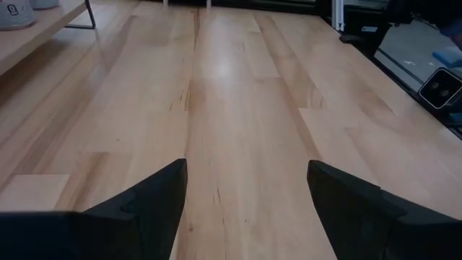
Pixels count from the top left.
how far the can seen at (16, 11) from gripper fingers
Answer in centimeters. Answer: roughly 35.6 cm
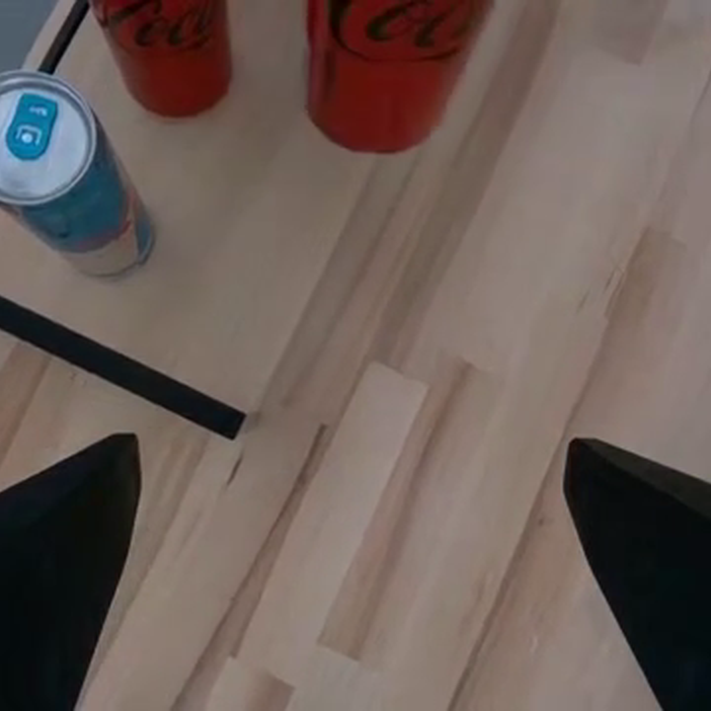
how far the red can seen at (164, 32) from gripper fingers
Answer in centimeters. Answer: roughly 26.0 cm
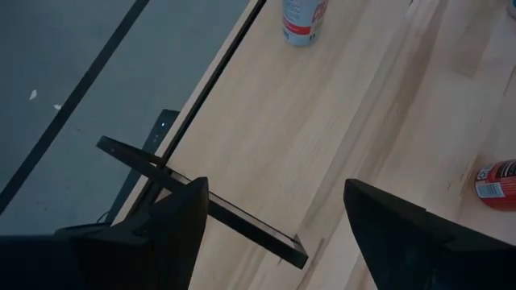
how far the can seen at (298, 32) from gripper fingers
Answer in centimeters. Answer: roughly 29.5 cm
